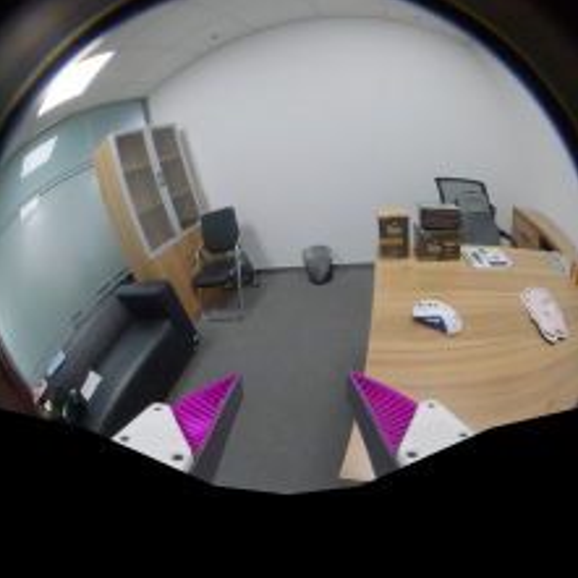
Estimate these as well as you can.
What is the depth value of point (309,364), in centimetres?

Close to 133.2 cm.

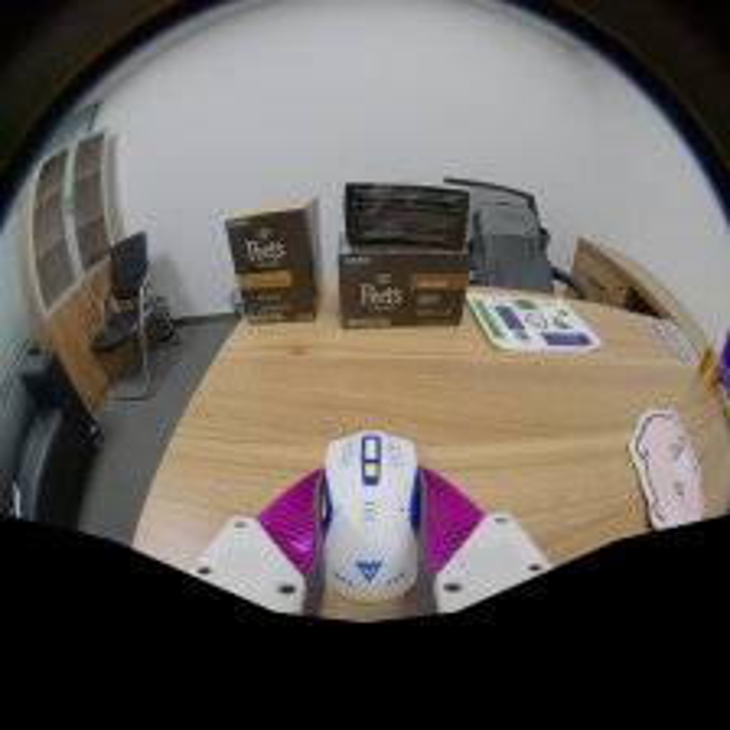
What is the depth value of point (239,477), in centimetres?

Close to 19.8 cm.

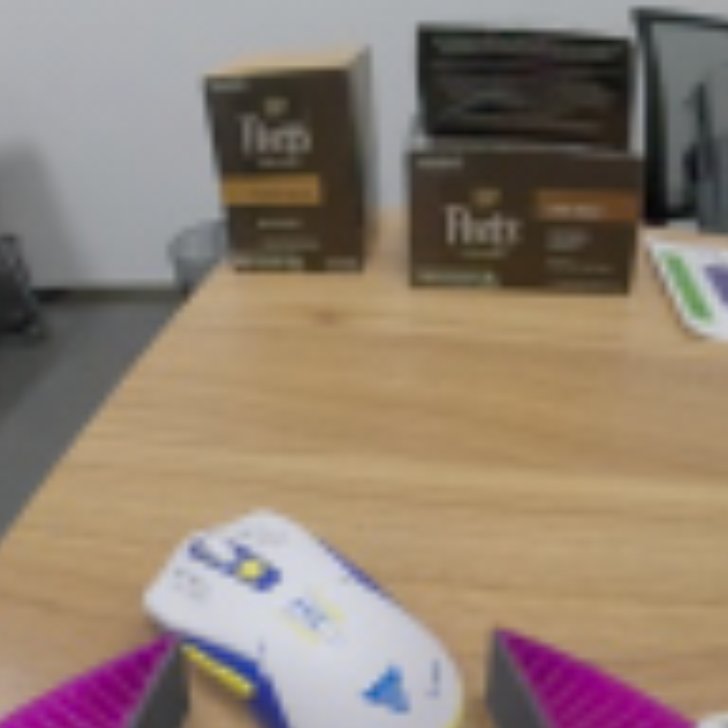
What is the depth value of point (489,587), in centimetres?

Close to 24.3 cm.

